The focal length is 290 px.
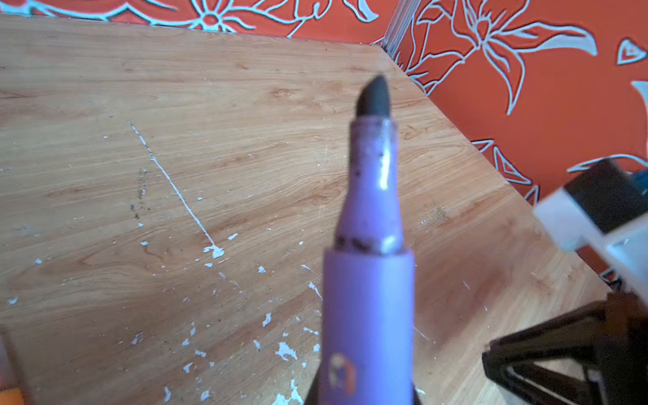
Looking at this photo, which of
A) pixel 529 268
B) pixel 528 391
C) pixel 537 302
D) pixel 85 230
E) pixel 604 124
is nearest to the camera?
pixel 528 391

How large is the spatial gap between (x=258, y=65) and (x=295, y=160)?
0.20 meters

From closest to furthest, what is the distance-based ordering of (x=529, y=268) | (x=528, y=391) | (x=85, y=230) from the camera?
(x=528, y=391) → (x=85, y=230) → (x=529, y=268)

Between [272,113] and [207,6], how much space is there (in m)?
0.23

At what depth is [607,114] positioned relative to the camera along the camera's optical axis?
0.46 m

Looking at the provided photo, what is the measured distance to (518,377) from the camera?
180 millimetres

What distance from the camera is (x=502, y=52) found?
1.870 ft

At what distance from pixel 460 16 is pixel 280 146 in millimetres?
540

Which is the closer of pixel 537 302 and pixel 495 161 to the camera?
pixel 537 302

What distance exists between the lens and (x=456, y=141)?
569 mm

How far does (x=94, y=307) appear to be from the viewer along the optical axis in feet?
0.77

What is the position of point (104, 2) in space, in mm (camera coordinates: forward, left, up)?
(440, 305, 262)

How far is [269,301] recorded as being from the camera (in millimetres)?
273

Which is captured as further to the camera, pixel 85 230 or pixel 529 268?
pixel 529 268

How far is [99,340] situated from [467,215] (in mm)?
448

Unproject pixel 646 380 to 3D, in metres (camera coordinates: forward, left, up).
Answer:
(0.123, -0.156, -0.081)

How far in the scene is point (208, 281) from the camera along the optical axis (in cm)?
26.7

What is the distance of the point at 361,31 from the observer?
0.70 m

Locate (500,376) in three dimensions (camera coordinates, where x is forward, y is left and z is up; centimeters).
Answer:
(18.5, -12.1, -11.2)

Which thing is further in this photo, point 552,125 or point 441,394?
point 552,125

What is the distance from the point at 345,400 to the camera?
4.7 cm

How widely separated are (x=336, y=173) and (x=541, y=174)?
0.48 m

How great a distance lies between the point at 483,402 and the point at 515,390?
12.4 cm
